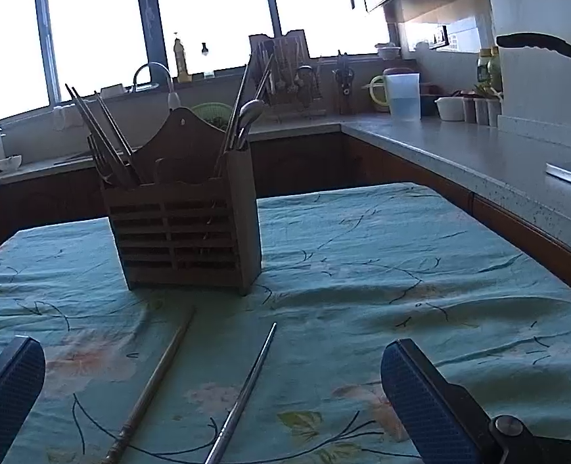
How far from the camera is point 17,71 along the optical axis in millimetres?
1827

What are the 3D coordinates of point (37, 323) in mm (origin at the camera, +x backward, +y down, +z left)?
(-347, 95, 246)

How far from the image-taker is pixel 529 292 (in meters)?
0.311

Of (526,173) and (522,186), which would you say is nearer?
(522,186)

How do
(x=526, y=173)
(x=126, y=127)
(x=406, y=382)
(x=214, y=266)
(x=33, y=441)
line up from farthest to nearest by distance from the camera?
1. (x=126, y=127)
2. (x=526, y=173)
3. (x=214, y=266)
4. (x=33, y=441)
5. (x=406, y=382)

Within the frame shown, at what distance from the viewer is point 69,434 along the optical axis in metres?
0.208

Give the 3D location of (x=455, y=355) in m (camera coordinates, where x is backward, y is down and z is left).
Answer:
(-0.259, 0.085, -0.123)

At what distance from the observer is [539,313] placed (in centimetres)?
28.6

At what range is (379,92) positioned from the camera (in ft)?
4.260

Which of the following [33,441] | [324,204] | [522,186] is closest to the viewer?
[33,441]

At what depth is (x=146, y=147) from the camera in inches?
16.55

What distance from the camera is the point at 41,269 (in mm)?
483

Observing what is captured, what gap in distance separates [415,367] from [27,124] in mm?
2262

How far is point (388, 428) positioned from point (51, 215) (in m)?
1.571

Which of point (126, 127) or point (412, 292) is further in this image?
point (126, 127)

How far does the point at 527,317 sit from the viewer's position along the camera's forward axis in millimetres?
285

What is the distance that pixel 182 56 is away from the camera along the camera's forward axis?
1763 mm

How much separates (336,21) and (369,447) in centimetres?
211.8

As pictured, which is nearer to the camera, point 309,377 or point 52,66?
point 309,377

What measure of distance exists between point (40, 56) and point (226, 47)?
1073 mm

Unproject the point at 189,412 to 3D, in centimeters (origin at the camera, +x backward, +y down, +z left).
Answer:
(-23.4, 11.5, 5.7)

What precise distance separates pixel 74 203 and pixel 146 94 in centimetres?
69.6

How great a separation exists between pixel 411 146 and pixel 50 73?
79.05 inches
